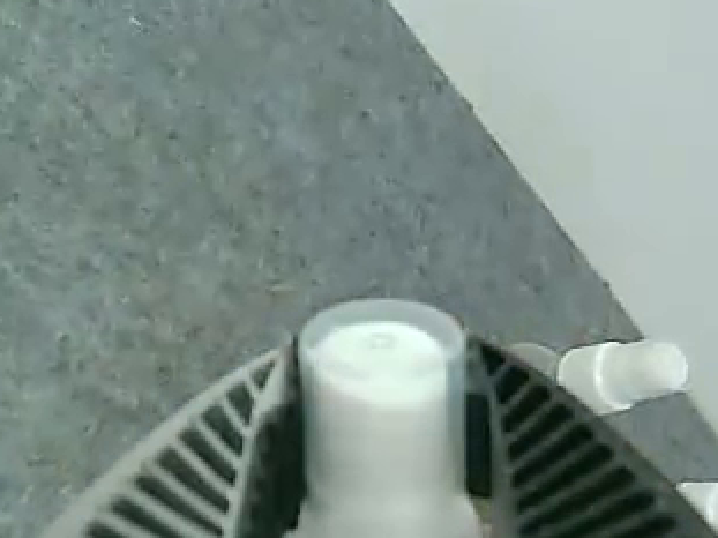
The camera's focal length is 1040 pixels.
1. camera to the spot at (100, 266) distance pls
[cm] No need to be exact. Format: JSON
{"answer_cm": 37}
2. What's the distance from my viewpoint to the spot at (218, 296) in cm? No need to be exact. Format: JSON
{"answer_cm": 40}
3. How far is the spot at (125, 151) from me, looking through this camera in cm? No need to be exact. Format: JSON
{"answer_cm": 40}
